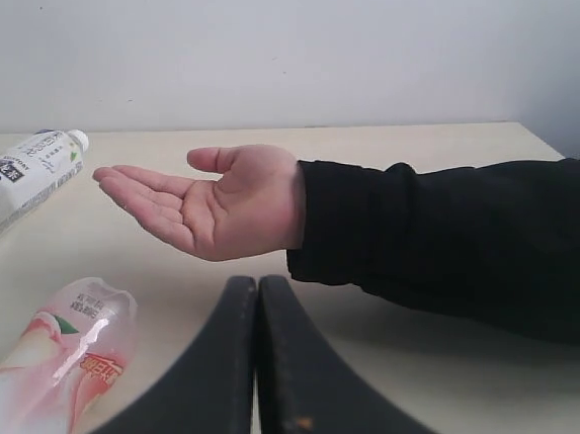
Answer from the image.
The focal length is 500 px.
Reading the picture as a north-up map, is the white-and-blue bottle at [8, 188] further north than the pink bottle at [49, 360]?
yes
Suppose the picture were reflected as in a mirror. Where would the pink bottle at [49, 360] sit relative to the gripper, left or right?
right
